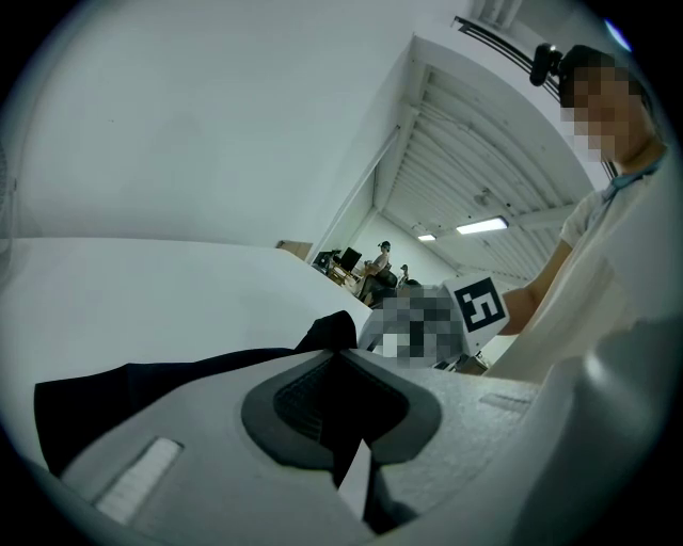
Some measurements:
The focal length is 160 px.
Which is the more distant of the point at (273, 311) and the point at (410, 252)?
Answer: point at (410, 252)
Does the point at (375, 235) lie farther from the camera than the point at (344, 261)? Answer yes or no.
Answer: yes
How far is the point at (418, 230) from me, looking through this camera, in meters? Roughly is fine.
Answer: 4.3
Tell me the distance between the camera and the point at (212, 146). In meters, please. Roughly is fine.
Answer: 0.3
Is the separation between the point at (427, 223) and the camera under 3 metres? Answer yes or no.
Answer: no
